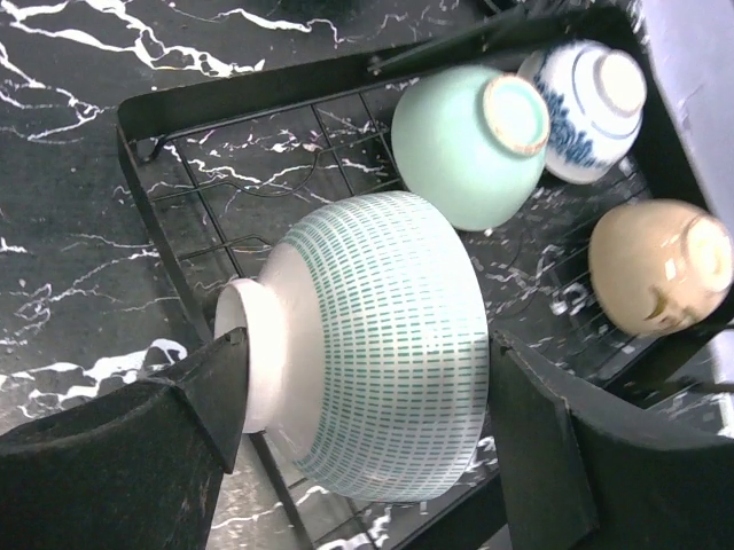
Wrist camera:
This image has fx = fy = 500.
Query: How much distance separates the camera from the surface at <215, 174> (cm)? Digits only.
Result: 31.9
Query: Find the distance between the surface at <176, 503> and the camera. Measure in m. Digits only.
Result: 0.096
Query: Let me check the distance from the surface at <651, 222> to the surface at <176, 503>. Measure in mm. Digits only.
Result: 394
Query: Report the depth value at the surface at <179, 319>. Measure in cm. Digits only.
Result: 29.6
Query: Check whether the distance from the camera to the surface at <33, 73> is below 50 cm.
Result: Yes
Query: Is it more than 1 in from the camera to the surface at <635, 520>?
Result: Yes
